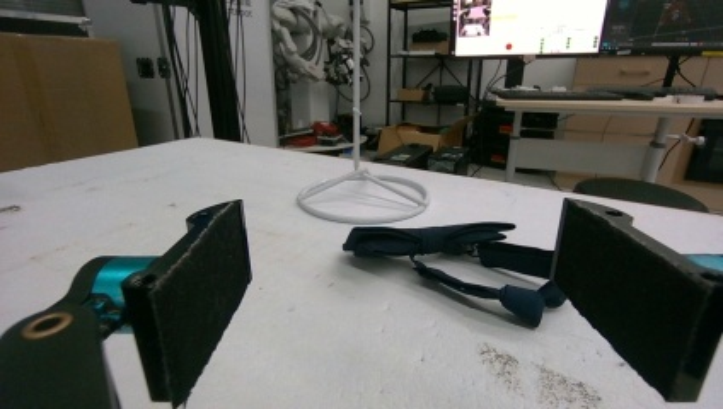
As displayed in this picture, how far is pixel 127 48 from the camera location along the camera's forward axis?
83.77 inches

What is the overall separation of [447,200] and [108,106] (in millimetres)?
2041

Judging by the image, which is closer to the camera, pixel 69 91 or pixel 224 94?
pixel 224 94

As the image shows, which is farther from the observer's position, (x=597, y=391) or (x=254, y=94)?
(x=254, y=94)

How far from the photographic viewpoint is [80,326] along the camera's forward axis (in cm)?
5.5

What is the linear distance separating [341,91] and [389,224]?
342.6 centimetres

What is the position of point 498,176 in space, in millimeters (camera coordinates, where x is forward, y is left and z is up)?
(2703, -1005, 202)

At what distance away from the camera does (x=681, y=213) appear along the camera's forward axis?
1.136ft

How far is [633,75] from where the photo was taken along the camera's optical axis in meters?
2.04

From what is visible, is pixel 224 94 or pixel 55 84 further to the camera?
pixel 55 84

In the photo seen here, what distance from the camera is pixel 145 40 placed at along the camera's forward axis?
2055mm

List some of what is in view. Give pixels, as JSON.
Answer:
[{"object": "bow tie", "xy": [444, 242]}]

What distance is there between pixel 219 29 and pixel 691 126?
7.585 feet

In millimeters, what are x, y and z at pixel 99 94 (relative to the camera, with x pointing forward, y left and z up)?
(1790, 1272, 533)

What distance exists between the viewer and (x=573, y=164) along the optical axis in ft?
5.73

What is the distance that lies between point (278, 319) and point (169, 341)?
5.97 inches

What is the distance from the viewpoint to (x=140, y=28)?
80.29 inches

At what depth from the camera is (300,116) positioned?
10.853 ft
